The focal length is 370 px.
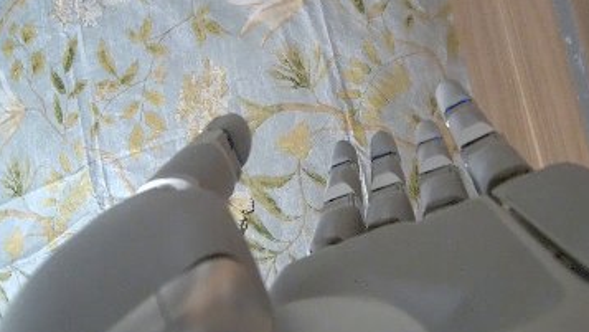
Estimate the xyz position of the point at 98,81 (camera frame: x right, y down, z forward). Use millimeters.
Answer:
(-264, -108, 525)

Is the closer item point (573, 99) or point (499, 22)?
point (573, 99)

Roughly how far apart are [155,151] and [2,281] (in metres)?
0.31

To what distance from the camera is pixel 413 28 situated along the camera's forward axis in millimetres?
451

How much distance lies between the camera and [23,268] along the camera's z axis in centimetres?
56.8

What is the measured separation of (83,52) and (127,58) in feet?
0.24

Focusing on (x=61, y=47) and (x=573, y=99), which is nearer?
(x=573, y=99)

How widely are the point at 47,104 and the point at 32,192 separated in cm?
11.4

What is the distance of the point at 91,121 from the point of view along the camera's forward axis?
0.53 m

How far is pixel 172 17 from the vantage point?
1.642ft

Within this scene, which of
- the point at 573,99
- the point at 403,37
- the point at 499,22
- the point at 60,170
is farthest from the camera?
the point at 60,170

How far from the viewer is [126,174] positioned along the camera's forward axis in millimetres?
504

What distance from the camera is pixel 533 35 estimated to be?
0.25 metres

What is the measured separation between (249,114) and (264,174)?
72mm

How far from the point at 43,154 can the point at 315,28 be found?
16.25 inches

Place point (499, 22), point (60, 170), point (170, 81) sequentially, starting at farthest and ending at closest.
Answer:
1. point (60, 170)
2. point (170, 81)
3. point (499, 22)

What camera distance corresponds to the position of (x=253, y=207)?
1.520 feet

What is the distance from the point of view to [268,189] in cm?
46.2

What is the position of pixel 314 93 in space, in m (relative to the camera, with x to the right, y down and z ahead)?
(0.027, -0.086, 0.461)

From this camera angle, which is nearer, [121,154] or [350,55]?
[350,55]

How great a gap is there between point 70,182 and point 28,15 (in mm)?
248

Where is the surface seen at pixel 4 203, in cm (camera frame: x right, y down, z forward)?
(-41.6, 4.7, 58.8)

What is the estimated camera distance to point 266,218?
0.46 metres
